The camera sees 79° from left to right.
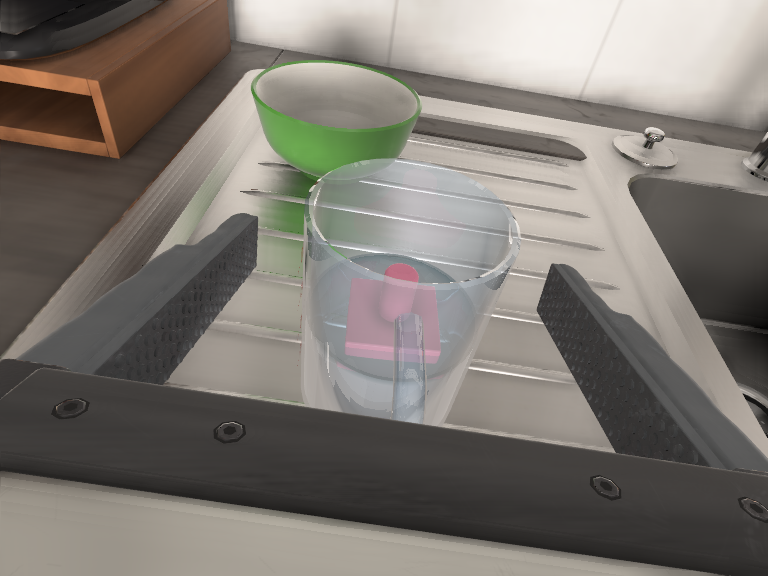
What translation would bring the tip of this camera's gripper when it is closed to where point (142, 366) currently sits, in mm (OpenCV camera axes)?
(-67, 30, -94)

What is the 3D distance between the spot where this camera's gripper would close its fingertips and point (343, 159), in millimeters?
157

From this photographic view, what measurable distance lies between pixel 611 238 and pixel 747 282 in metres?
0.285

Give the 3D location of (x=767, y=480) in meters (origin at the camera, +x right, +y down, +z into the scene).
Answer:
(0.065, 0.033, 0.079)

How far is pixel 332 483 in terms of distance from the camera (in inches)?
2.56

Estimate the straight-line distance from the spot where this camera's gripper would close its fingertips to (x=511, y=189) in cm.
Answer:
24.9

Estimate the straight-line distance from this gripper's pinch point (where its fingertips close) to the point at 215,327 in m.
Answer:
0.119

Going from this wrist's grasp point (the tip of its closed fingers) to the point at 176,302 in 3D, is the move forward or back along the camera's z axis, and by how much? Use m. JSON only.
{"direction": "back", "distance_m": 0.078}

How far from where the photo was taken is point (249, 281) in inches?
11.48

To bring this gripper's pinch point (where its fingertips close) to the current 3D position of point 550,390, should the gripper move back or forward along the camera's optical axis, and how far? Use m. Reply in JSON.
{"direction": "forward", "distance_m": 0.054}

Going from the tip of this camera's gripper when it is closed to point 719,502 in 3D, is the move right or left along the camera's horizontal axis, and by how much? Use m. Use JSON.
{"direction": "right", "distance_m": 0.045}

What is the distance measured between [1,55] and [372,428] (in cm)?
39.8

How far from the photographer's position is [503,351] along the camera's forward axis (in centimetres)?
27.8

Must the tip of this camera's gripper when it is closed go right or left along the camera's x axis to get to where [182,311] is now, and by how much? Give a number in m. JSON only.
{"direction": "left", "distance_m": 0.066}

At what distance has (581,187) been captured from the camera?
0.439 m

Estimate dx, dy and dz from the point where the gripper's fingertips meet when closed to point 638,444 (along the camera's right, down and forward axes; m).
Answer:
(0.059, 0.052, -0.086)

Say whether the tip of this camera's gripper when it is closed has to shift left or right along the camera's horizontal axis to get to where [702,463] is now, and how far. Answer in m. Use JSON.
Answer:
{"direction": "right", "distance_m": 0.061}

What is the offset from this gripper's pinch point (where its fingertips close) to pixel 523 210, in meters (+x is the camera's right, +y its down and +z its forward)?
(0.111, -0.055, 0.188)

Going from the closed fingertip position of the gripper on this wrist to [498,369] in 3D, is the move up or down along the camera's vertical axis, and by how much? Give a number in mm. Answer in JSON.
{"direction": "down", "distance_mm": 57}

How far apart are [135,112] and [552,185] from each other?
36.3 cm
